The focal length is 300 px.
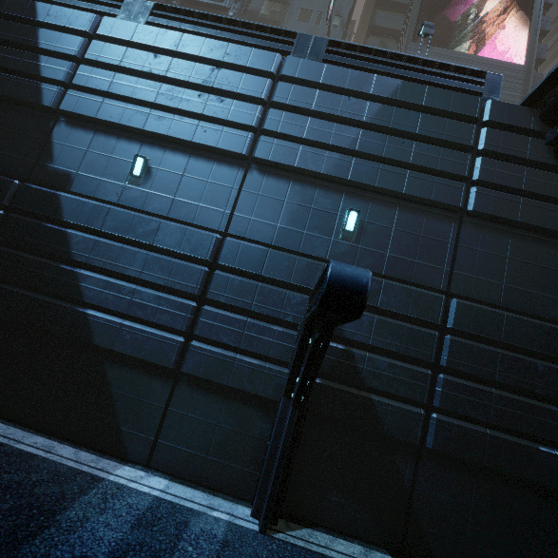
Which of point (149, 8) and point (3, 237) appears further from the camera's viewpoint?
point (149, 8)

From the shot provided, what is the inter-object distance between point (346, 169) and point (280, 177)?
1.81 meters

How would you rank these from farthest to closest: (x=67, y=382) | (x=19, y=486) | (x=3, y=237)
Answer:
(x=3, y=237)
(x=67, y=382)
(x=19, y=486)

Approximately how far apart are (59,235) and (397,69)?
1105cm

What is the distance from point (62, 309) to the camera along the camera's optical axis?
762 cm

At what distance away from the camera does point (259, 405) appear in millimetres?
7306

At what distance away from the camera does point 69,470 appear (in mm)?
6113

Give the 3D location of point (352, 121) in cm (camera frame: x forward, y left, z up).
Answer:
(876, -208, 450)

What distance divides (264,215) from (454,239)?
16.7 ft

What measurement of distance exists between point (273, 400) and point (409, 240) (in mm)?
5387

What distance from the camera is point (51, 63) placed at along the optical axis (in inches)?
363

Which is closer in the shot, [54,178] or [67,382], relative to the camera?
[67,382]

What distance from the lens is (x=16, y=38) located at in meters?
9.44

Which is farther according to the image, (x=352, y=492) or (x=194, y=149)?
(x=194, y=149)

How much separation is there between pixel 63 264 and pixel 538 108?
13995 mm

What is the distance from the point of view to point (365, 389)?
737 centimetres

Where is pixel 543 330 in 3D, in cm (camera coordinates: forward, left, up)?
(743, -636, -124)

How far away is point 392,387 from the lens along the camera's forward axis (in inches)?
282

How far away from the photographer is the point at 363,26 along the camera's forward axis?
40.7m

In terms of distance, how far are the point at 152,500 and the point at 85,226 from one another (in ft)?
22.2

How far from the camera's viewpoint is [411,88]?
29.2 ft

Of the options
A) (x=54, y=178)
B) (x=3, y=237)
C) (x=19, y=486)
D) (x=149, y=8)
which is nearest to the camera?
(x=19, y=486)

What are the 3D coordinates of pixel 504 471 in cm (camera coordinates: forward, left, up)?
(680, -499, -429)
